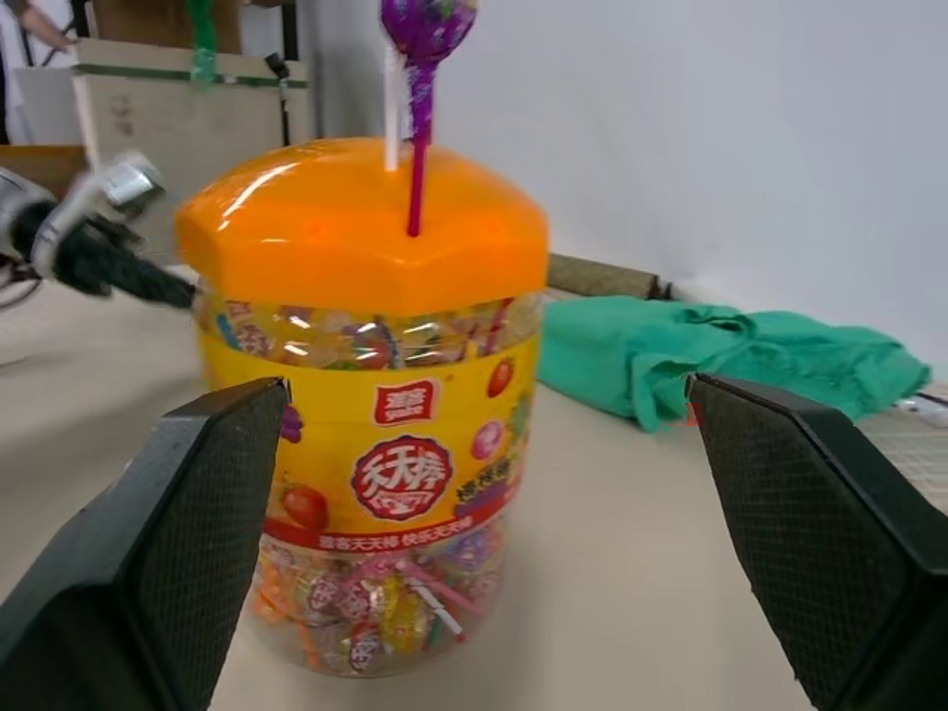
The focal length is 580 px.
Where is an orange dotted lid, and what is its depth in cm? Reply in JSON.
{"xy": [301, 228], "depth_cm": 16.3}
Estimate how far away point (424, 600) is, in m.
0.237
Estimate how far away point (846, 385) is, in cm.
45.2
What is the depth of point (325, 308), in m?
0.169
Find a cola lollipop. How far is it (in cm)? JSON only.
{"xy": [425, 30], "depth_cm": 13.4}
